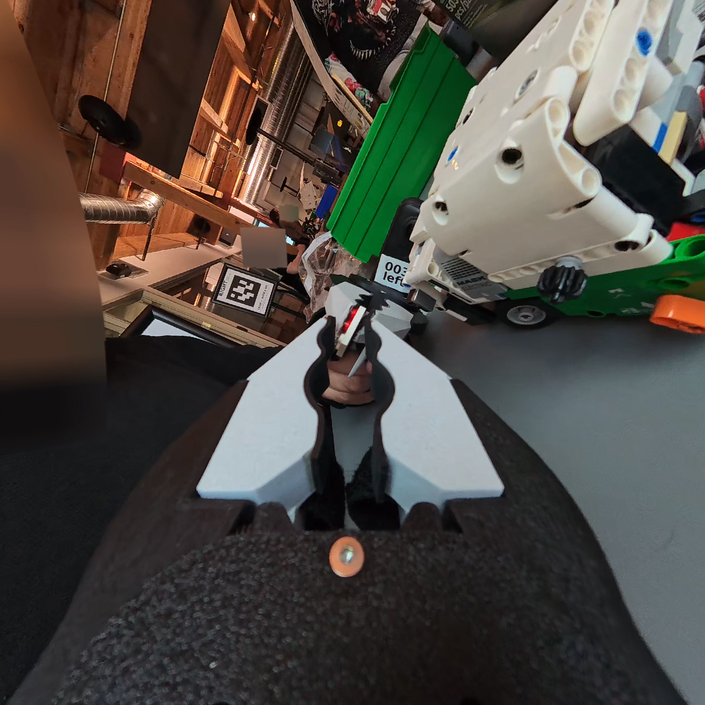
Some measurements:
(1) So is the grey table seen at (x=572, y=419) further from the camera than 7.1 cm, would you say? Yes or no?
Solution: yes
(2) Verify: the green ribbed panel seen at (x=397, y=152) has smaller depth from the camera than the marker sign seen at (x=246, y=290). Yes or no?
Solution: yes
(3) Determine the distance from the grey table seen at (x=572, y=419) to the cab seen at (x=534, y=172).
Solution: That's roughly 10.7 cm.
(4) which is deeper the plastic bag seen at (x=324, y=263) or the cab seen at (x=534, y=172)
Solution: The plastic bag is farther.
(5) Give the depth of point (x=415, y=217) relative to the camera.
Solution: Roughly 25.5 cm from the viewpoint.
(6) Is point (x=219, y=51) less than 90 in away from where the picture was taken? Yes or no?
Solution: no
